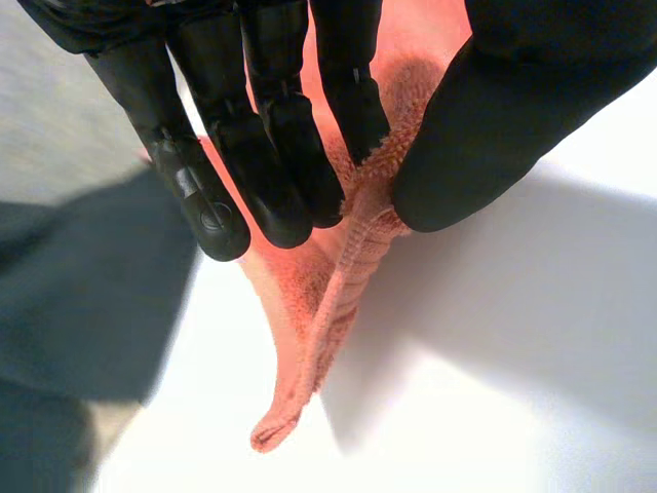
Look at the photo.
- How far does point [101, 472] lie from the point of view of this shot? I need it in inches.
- Somewhere near 11.8 in.
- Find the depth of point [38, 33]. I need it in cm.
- Roughly 54.8 cm.
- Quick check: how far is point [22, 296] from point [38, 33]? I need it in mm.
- Around 460 mm.
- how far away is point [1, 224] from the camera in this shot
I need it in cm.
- I'd say 35.5 cm.
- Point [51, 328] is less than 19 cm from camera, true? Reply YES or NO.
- NO
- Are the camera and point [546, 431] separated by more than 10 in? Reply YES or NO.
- NO
